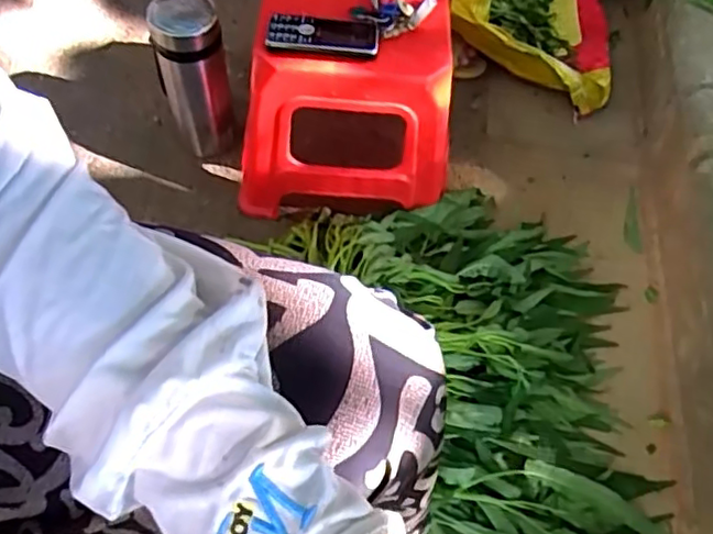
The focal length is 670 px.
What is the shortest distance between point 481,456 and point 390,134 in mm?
518

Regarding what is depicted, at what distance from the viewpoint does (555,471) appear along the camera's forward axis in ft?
2.389

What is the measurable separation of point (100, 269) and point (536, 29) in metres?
0.983

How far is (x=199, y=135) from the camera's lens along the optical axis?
910 mm

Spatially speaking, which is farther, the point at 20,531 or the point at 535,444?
the point at 535,444

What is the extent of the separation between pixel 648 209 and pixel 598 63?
0.864 ft

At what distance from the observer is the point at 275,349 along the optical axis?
306 millimetres

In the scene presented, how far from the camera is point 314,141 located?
0.989m

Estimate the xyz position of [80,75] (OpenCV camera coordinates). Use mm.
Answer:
(-434, -303, 1046)

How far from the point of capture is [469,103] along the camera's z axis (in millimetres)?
1028

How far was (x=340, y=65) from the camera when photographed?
72.3 cm

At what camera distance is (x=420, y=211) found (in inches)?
34.48

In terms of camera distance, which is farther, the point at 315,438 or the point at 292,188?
the point at 292,188

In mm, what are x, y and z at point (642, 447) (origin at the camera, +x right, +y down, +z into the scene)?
(328, 207, 772)

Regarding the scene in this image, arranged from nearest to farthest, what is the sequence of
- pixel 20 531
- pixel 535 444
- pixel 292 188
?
pixel 20 531
pixel 535 444
pixel 292 188

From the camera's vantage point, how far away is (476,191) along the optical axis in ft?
3.092

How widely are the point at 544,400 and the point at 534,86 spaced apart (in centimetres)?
52.9

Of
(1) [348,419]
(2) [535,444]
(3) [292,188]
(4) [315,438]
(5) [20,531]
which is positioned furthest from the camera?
(3) [292,188]

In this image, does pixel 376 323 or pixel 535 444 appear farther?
pixel 535 444

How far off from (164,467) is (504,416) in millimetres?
549

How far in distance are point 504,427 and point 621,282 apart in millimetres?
279

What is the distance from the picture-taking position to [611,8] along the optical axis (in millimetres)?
1148

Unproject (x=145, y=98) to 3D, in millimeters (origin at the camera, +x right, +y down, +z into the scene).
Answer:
(-317, -255, 999)
